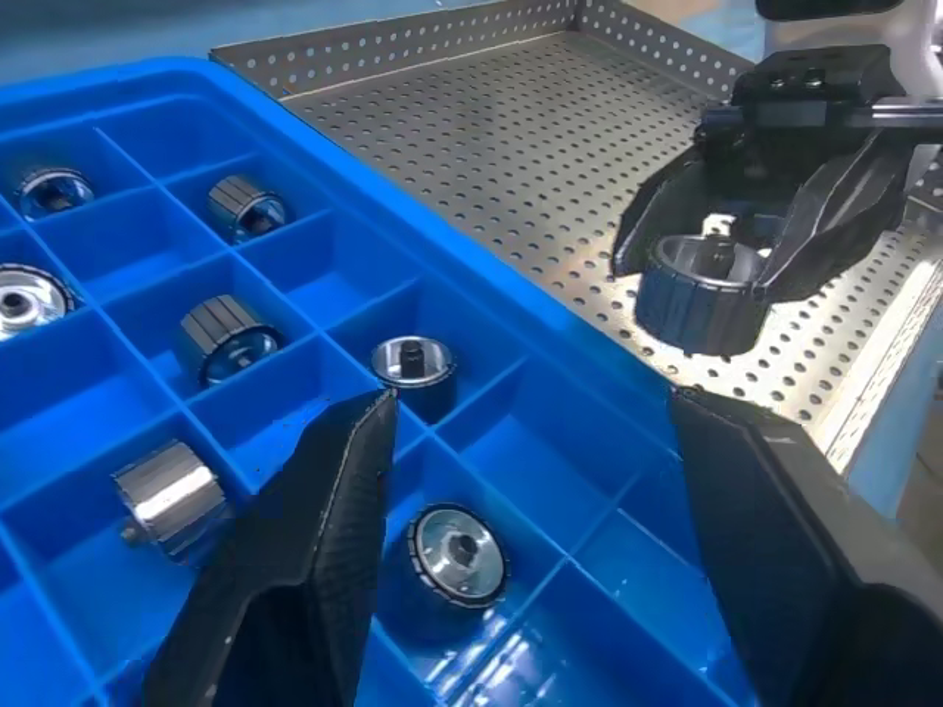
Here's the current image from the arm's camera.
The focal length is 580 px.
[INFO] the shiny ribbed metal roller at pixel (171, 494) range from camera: 6.1 in
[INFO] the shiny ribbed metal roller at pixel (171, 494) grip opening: 1.2 in
